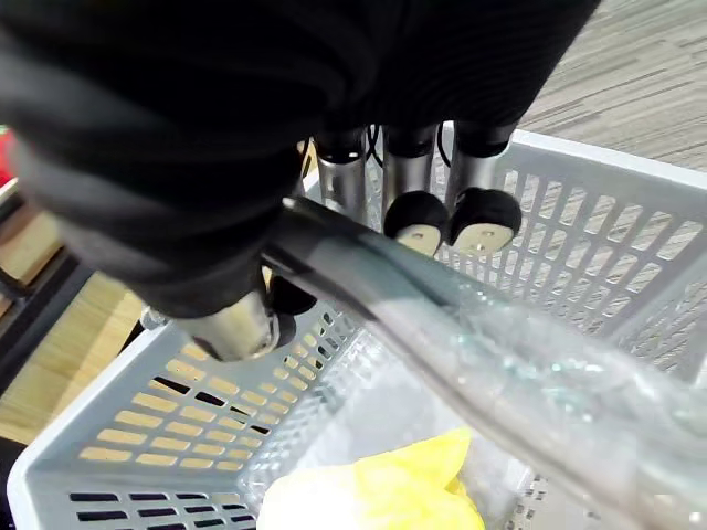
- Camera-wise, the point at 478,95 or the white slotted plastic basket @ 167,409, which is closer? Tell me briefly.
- The point at 478,95 is closer to the camera.
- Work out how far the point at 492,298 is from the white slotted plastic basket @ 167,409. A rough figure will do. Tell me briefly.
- That's roughly 25 cm.
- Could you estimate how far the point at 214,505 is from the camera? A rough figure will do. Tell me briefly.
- Depth: 28 cm.
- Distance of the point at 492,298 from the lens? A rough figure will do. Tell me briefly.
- Depth: 7 cm.
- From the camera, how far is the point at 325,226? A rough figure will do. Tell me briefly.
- Depth: 9 cm.
